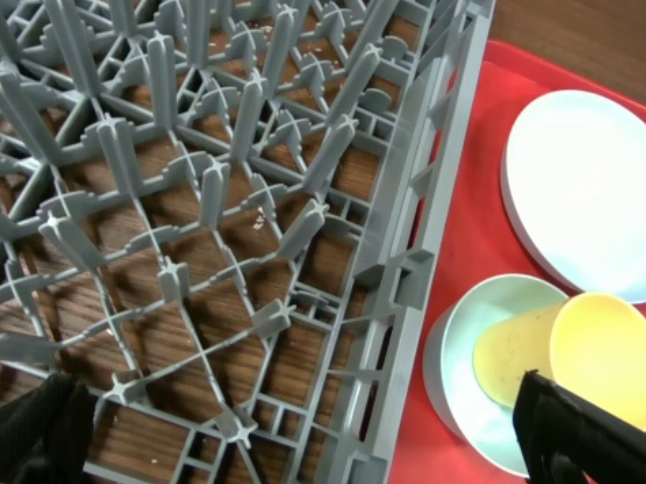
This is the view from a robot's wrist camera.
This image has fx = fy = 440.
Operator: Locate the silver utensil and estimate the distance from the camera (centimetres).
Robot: I don't see the silver utensil anywhere in the frame.
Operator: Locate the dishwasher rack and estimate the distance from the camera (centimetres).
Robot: (208, 200), 23 centimeters
